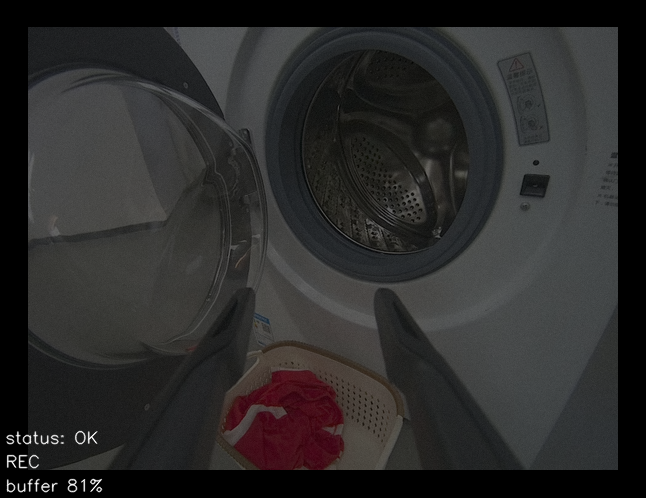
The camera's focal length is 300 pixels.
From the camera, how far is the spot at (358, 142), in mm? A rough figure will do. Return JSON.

{"value_mm": 684}

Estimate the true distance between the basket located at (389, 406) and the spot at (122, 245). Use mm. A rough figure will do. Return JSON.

{"value_mm": 433}

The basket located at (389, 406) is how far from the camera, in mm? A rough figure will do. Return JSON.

{"value_mm": 472}

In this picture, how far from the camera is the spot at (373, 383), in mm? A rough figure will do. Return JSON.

{"value_mm": 508}

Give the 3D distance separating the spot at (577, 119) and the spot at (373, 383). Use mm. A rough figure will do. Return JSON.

{"value_mm": 436}

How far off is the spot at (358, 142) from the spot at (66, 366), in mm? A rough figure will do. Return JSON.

{"value_mm": 635}

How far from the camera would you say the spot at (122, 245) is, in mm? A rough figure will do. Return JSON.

{"value_mm": 232}

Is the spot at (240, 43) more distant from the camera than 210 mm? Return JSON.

{"value": true}

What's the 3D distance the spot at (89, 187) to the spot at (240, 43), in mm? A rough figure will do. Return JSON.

{"value_mm": 294}

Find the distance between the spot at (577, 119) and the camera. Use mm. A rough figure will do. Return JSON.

{"value_mm": 259}

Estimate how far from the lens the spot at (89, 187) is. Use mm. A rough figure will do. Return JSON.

{"value_mm": 209}

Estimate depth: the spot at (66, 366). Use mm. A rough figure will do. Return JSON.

{"value_mm": 216}

